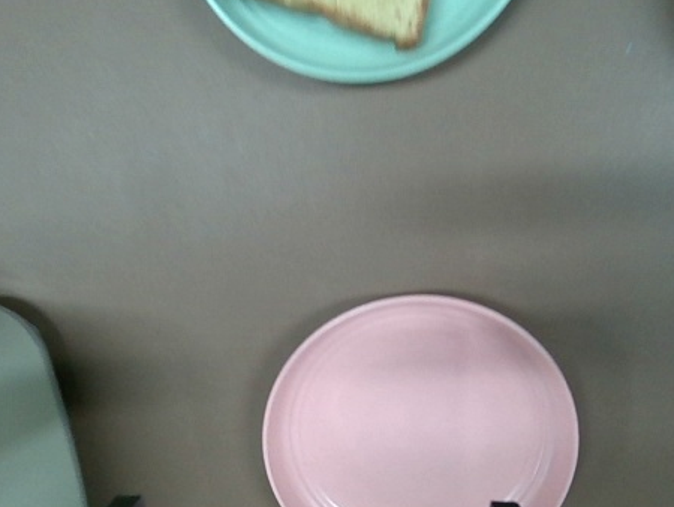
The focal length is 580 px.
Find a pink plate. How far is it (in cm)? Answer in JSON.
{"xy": [421, 410], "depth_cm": 38.5}
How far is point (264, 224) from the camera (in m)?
0.36
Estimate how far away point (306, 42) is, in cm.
32.2
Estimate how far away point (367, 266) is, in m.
0.36
